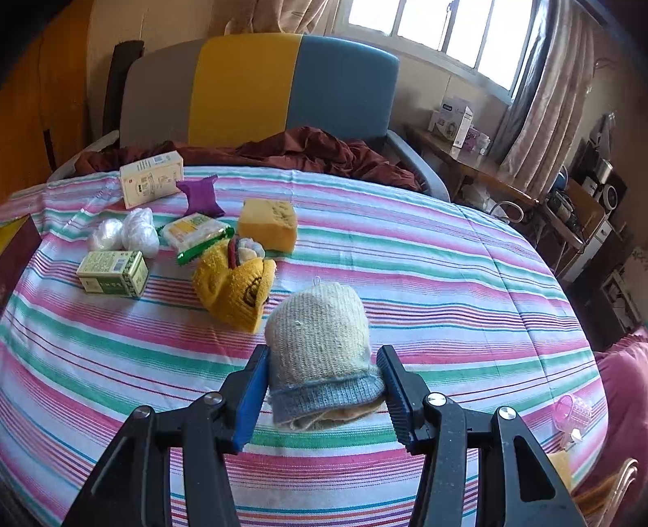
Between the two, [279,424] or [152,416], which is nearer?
[152,416]

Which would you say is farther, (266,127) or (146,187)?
(266,127)

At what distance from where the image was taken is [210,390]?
0.478 feet

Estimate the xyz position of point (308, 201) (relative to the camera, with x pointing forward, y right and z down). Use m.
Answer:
(0.351, -0.022, -0.088)

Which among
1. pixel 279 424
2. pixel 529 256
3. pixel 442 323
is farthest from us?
pixel 529 256

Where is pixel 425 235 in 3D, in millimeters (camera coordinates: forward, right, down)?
(348, 149, -43)

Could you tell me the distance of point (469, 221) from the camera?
42.9 cm

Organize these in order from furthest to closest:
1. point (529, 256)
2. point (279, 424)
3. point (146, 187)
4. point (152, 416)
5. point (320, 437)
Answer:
point (529, 256), point (146, 187), point (320, 437), point (279, 424), point (152, 416)

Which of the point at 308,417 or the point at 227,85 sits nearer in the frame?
the point at 308,417

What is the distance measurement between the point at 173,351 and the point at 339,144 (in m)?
0.57

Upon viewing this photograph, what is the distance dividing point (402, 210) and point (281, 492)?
1.296ft

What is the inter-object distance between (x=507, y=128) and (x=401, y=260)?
1.46 metres

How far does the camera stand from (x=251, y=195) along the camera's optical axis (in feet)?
1.12

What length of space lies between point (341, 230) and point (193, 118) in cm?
84.3

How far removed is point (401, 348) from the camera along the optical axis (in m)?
0.20

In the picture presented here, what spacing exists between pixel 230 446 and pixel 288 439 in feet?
0.31

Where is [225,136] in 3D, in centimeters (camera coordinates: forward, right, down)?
(80.1, -36.4, -47.9)

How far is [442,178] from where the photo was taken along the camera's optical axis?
31.78 inches

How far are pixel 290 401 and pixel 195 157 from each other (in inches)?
18.48

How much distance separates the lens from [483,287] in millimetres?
291

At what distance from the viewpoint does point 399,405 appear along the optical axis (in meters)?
0.08

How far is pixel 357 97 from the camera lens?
0.77m

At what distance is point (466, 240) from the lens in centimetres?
37.3
